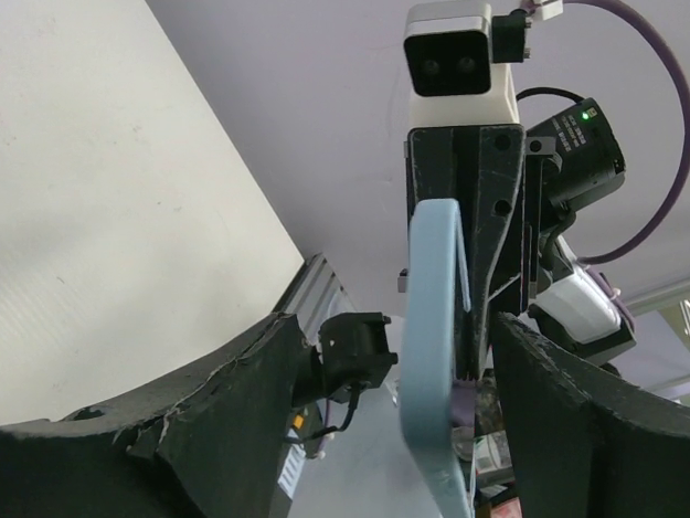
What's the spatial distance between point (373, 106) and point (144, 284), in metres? 0.426 metres.
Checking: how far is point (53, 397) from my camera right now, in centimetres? 34.6 centimetres.
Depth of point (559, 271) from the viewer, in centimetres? 37.0 centimetres.
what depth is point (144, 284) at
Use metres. 0.457 metres.
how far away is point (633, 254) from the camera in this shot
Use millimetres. 733 millimetres.
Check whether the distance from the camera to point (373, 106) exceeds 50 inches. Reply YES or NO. NO.
